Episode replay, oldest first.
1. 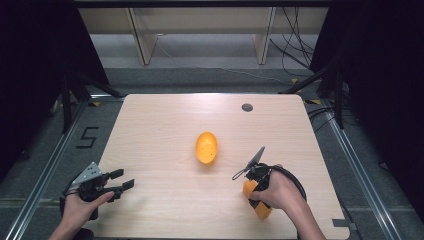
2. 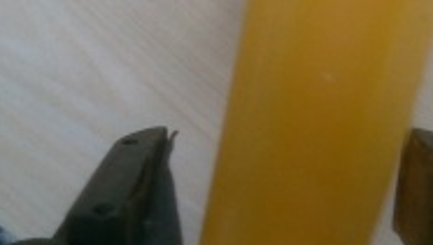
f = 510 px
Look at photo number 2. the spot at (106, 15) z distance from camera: 0.15 m
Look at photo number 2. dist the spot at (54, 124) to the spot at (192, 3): 0.06 m
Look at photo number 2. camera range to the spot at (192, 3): 0.14 m
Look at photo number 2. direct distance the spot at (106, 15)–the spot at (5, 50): 0.03 m
